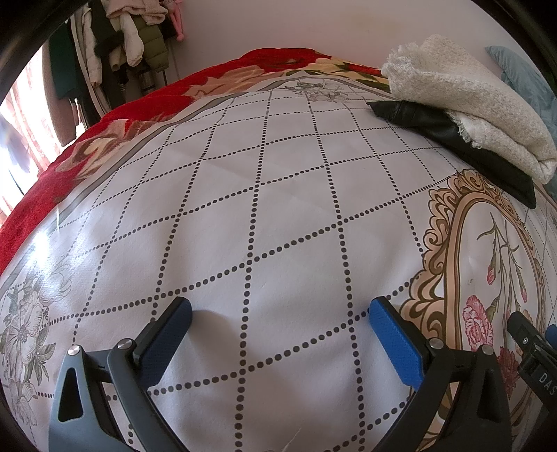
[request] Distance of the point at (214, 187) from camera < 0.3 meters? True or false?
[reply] true
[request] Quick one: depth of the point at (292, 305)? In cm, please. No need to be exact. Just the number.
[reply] 11
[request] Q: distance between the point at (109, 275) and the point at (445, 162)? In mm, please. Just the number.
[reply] 336
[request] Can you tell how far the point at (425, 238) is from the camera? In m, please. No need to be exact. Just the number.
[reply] 0.12
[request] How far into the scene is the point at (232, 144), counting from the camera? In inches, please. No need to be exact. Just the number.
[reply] 8
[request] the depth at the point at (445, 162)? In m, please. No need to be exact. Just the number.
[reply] 0.19
